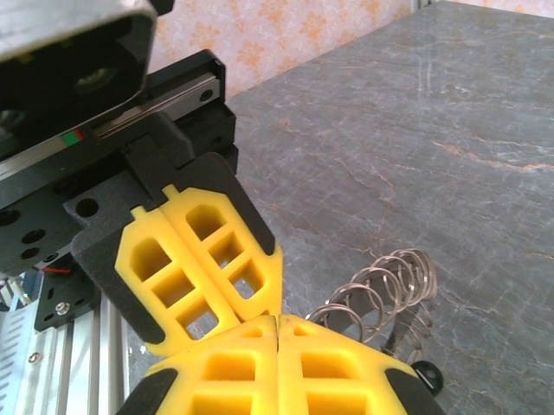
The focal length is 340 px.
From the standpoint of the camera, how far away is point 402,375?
62mm

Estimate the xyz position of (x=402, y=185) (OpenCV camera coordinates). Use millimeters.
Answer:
(130, -20, 358)

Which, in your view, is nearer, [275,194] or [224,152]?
[224,152]

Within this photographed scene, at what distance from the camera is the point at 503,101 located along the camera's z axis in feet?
1.335

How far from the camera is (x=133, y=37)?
67 millimetres

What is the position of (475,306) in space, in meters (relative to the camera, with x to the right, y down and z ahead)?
(0.147, 0.077, 0.252)

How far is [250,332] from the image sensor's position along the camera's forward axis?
81 mm

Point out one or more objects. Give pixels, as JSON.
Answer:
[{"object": "keyring", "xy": [381, 290]}]

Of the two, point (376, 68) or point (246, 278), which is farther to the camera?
point (376, 68)

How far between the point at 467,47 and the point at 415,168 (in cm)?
28.8

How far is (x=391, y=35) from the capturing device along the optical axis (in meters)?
0.631

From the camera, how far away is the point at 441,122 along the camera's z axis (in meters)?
0.413

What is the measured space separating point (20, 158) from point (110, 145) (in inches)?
0.94

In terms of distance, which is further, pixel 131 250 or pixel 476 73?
pixel 476 73

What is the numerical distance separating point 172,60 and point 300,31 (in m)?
0.264

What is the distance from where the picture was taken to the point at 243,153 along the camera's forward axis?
0.488m

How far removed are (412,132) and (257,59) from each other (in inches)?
15.81

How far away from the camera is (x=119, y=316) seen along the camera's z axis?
0.344m
